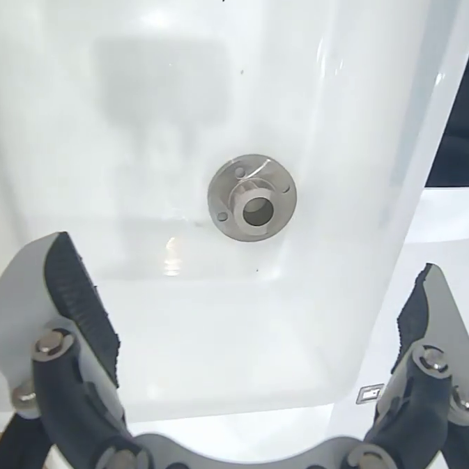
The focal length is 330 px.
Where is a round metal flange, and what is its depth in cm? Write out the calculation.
Location: (250, 196)
Endpoints: (220, 229), (282, 167)
Apparent size = √((282 − 220)² + (229 − 167)²) = 88 px
Physical size ≈ 5.4 cm
Distance from the camera = focal length × physical size / apparent size = 330 × 5.4 / 88 = 20.3 cm
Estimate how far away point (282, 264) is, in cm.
24.5
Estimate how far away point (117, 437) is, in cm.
6.4
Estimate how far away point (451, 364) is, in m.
0.084
